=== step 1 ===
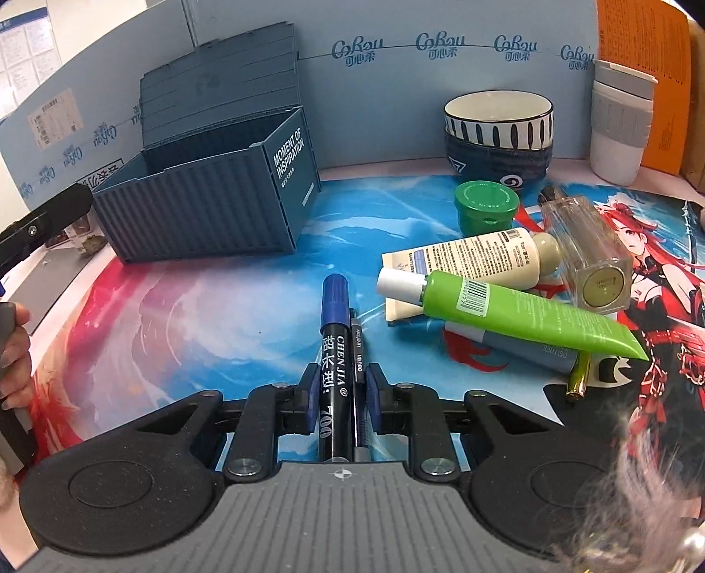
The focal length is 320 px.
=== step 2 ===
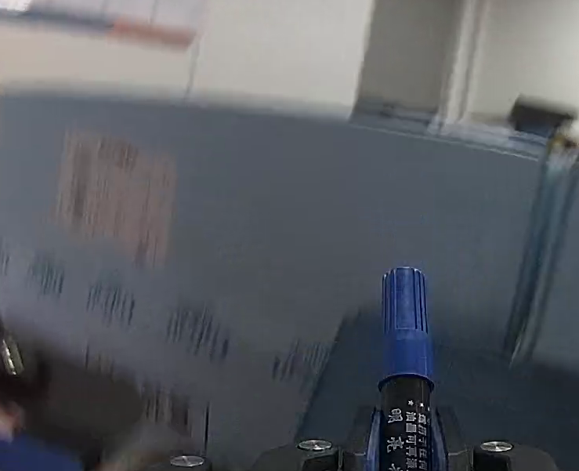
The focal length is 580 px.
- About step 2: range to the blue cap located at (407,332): 13.6 centimeters
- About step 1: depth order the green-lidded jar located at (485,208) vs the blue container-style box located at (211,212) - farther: the blue container-style box
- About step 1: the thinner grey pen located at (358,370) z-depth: 13.1 centimeters
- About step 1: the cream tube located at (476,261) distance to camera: 18.5 centimeters
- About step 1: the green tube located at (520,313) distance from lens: 14.6 centimeters
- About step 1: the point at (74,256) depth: 38.3 centimeters
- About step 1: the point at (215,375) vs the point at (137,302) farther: the point at (137,302)
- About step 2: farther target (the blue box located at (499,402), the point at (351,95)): the point at (351,95)
